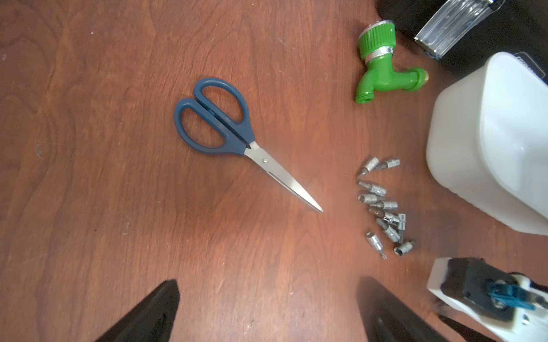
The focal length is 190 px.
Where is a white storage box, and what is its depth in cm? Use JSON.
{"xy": [488, 138], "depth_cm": 19.6}
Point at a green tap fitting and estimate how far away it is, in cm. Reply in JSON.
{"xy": [381, 79], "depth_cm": 22.3}
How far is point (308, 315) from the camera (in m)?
0.187
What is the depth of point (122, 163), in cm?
15.6
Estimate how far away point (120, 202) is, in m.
0.153
